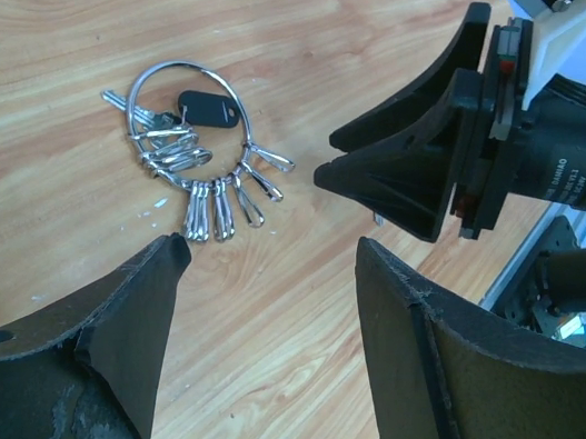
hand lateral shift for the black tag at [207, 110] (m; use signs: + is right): -0.038
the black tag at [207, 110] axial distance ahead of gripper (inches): 5.7
